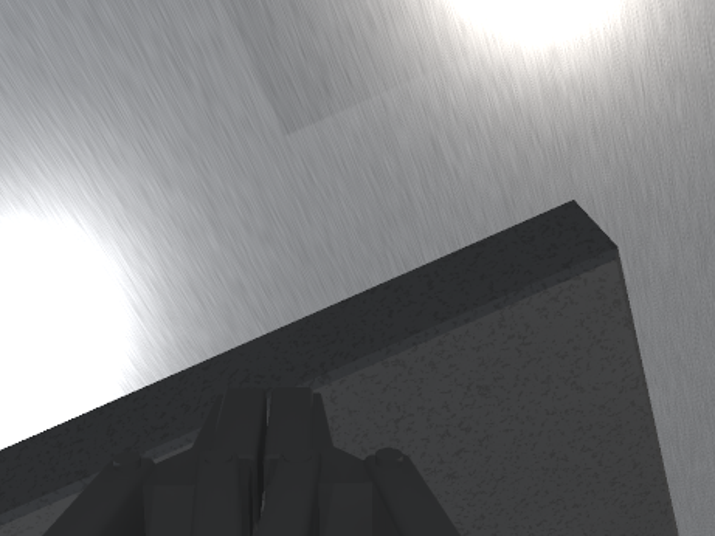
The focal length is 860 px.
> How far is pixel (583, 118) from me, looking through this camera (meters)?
roughly 1.062 m
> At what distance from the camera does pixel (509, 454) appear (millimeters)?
roughly 267 mm
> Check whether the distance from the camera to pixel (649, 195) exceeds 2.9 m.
no
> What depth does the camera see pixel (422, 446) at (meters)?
roughly 0.256 m
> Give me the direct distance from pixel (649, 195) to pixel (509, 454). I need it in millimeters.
roughly 961 mm
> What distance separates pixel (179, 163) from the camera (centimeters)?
roughly 96.2 cm
